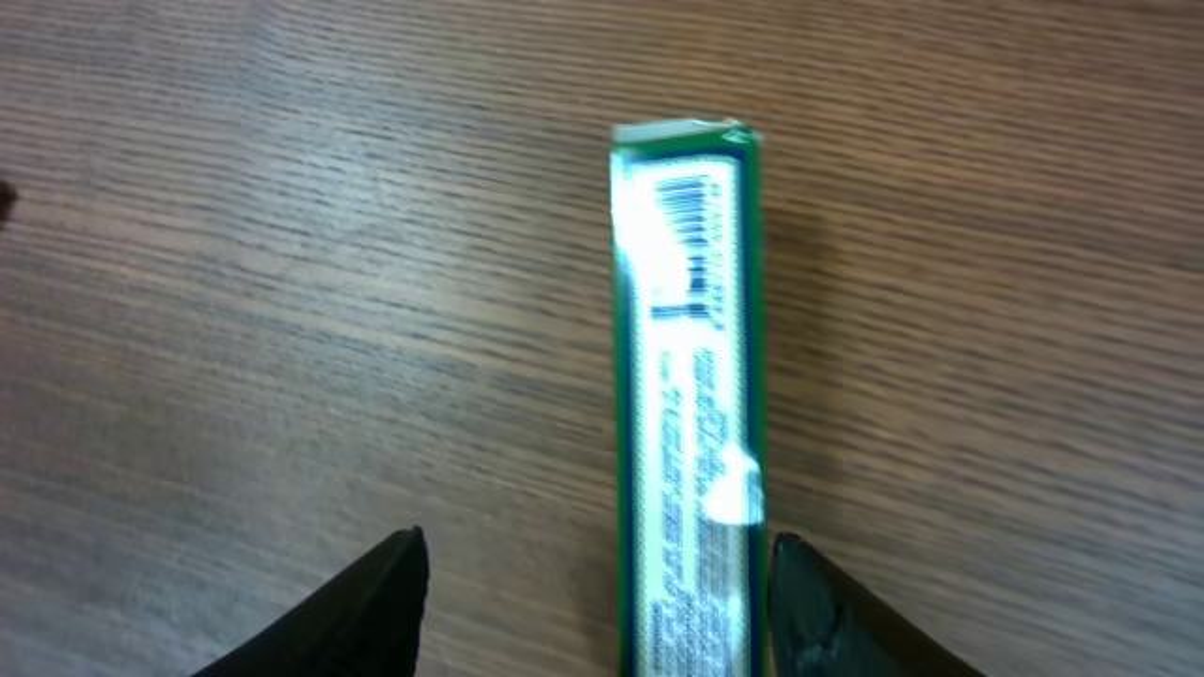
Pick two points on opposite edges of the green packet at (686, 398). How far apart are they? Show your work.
Real size ≈ 2.3 cm
Opposite edges: (617, 400), (764, 397)
Apparent size = √((764 − 617)² + (400 − 397)²) = 147 px
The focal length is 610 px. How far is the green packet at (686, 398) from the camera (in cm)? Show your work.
Distance from the camera = focal length × real size / apparent size = 610 × 2.3 / 147 = 9.5 cm
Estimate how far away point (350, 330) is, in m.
0.144
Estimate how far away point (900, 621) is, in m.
0.066
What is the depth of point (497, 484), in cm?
13.5
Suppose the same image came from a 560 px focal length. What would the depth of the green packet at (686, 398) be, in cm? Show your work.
Distance from the camera = focal length × real size / apparent size = 560 × 2.3 / 147 = 8.8 cm
